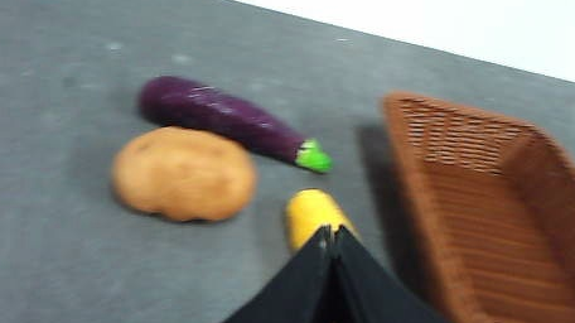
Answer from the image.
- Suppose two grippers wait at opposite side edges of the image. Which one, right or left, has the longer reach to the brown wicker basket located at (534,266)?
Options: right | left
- left
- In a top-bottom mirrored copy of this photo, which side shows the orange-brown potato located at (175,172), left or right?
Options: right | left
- left
